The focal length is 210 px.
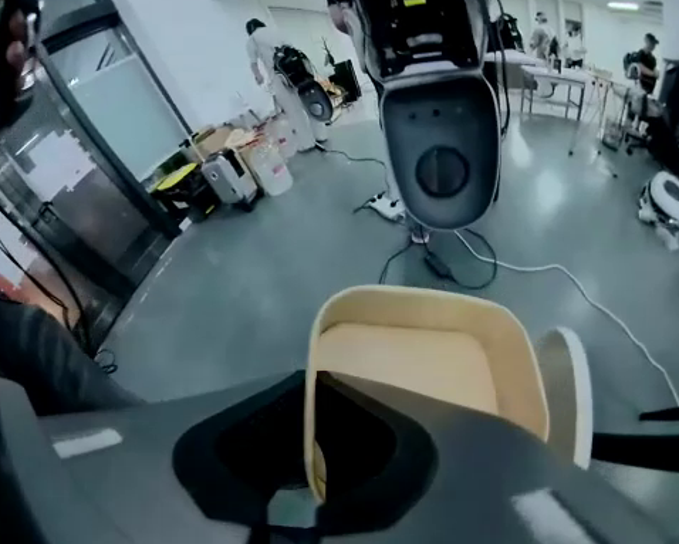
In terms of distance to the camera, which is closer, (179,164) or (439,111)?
(439,111)

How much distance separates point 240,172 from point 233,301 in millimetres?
1121

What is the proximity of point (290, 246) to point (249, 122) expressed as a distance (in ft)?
5.361

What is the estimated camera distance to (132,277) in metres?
1.595

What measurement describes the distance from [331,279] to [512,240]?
89.4cm

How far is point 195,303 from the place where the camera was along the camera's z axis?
4.104 feet

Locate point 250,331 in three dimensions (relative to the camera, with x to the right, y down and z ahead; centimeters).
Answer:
(-44.2, 30.4, 100.3)

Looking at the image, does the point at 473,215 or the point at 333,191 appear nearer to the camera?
the point at 473,215

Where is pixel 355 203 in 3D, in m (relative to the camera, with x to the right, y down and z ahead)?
(0.112, -0.451, 1.393)

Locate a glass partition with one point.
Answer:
[135, 108]

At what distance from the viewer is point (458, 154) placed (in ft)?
1.845

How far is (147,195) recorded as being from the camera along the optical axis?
1.615 meters

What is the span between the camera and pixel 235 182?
157.0 cm

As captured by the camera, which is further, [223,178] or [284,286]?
[223,178]

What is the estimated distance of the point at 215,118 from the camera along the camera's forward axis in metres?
1.960

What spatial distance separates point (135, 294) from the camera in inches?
62.47

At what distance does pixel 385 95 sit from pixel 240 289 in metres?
1.180

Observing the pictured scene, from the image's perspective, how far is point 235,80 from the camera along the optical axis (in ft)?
6.242
